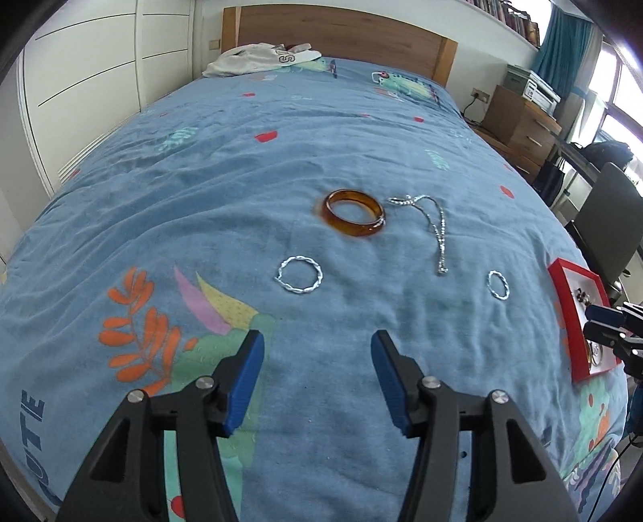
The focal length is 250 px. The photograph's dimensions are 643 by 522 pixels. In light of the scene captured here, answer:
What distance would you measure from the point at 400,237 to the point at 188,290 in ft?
0.74

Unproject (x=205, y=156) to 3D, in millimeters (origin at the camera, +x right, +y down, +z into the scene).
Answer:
(-172, -174, 320)

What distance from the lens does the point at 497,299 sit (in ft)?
0.76

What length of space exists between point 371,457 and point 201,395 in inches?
5.69

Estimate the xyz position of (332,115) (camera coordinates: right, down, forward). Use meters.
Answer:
(0.033, -0.362, 0.496)

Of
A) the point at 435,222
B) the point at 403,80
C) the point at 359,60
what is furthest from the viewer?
the point at 359,60

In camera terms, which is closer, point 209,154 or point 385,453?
point 385,453

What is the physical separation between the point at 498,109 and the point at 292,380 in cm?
214.5

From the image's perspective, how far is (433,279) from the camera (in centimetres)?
23.9

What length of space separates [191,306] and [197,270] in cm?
3.7

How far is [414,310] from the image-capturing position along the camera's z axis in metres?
0.22

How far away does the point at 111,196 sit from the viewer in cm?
26.3

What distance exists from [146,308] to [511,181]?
32.49 inches

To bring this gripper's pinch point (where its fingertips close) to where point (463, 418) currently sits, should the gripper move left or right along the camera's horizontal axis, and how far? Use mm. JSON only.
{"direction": "right", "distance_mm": 49}

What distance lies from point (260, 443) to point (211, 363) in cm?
7.1

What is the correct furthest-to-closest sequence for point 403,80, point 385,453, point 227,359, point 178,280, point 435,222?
point 403,80, point 435,222, point 178,280, point 385,453, point 227,359

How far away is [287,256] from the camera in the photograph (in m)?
0.23

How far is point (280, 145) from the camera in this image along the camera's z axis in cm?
35.3

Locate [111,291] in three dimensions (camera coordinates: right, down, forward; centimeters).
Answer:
(-20.7, 2.1, 18.3)

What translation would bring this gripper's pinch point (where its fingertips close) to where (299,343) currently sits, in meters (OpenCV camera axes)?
(-0.014, 0.023, 0.057)

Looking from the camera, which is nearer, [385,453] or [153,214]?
[385,453]

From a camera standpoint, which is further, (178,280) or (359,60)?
(359,60)

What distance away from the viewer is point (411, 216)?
29.1cm

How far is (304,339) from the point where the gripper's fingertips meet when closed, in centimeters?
6.4

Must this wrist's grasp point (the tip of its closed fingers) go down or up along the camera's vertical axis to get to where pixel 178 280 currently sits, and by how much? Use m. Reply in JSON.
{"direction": "up", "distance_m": 0.026}

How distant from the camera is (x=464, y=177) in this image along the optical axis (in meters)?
0.42

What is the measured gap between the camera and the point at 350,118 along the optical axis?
0.49 m
